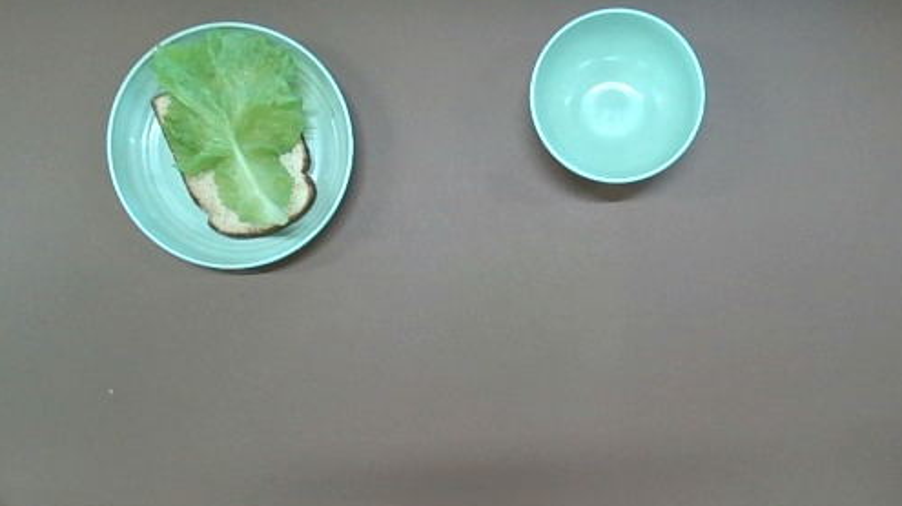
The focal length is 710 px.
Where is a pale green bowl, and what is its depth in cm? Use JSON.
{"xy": [616, 86], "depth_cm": 58.4}
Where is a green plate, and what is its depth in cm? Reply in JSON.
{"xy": [159, 204], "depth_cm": 58.1}
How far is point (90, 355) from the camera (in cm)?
60.0
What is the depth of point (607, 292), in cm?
60.3
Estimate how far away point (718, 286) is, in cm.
60.4
